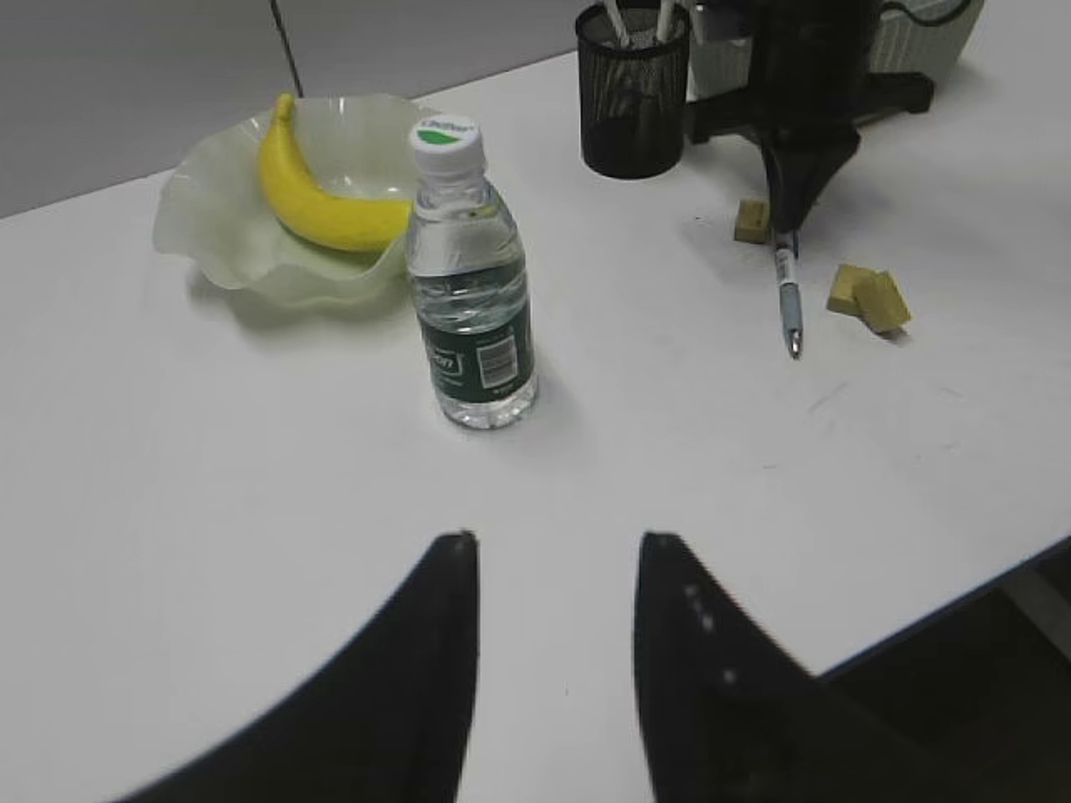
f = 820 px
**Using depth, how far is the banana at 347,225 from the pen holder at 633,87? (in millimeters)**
214 millimeters

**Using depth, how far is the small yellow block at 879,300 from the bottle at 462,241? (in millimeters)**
250 millimeters

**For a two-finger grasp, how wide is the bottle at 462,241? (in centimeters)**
5 centimeters

